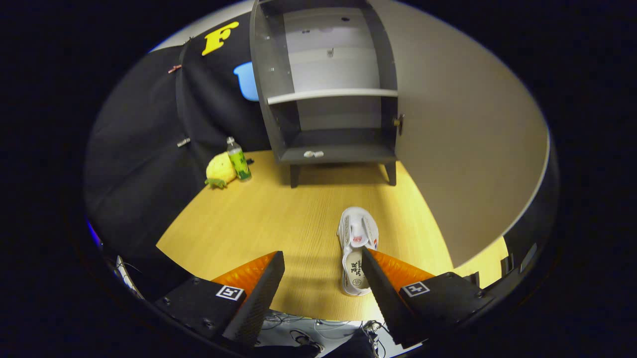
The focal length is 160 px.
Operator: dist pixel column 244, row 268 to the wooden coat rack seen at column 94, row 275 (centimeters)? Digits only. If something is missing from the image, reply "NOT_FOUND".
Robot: NOT_FOUND
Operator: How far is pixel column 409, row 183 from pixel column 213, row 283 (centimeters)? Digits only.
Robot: 56.0
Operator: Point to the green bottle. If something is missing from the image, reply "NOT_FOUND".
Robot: column 238, row 160
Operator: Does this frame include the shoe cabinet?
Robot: Yes.
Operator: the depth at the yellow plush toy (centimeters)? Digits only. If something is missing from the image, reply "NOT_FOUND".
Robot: 57.9
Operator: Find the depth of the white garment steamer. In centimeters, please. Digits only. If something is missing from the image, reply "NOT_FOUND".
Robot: NOT_FOUND
